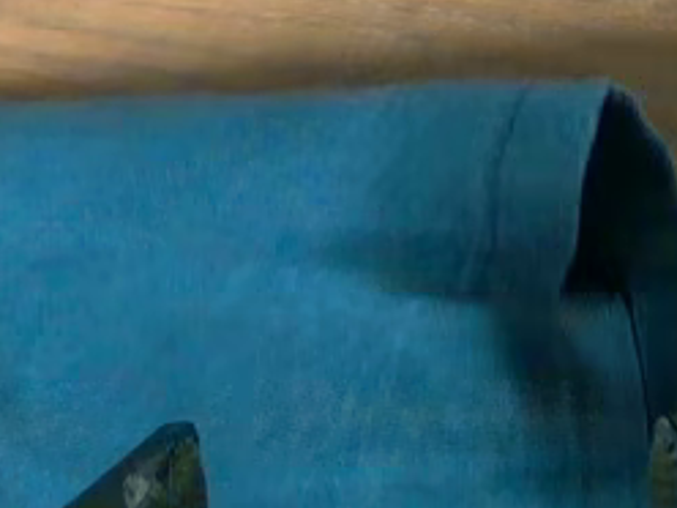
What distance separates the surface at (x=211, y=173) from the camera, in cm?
16.6 cm
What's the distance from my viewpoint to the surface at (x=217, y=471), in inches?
6.4 in
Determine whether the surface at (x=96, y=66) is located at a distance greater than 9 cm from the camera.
yes
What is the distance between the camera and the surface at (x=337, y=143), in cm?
15.6 cm
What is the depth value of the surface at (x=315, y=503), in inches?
6.1 in
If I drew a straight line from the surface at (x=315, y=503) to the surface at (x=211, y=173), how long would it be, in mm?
61 mm
